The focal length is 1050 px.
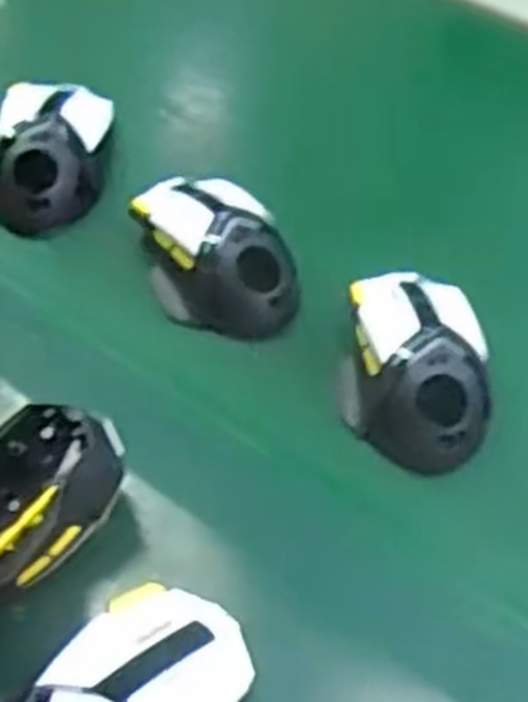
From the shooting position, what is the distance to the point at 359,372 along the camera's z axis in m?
0.529

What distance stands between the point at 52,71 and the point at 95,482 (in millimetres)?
1154

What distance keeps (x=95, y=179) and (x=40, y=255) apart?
59 millimetres

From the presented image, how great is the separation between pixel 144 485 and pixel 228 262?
13.1cm

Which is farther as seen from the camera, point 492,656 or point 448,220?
point 448,220

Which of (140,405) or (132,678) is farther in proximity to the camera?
(140,405)

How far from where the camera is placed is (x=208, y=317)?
0.558m

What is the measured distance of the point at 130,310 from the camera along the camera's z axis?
56.2 cm

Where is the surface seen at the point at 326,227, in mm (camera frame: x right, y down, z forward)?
(46, -89, 783)

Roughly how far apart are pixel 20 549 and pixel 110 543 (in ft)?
0.195

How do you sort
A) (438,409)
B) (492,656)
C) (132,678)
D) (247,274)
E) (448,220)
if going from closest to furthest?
(132,678), (492,656), (438,409), (247,274), (448,220)

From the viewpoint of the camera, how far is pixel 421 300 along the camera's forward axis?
540 millimetres

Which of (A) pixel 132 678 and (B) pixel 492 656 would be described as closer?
(A) pixel 132 678

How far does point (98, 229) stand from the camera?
0.613 metres

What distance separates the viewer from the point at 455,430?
1.659 feet

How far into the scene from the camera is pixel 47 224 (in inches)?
23.93

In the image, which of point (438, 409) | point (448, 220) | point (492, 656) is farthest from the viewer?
point (448, 220)

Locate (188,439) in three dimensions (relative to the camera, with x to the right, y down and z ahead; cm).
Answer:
(-3.8, 4.4, 51.8)

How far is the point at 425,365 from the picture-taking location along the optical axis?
506mm

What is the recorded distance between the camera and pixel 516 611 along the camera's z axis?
45.6 centimetres

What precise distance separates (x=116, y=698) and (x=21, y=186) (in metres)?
0.325

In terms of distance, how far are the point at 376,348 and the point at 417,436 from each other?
0.048 meters

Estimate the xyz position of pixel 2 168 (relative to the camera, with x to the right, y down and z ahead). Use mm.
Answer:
(-150, -104, 612)
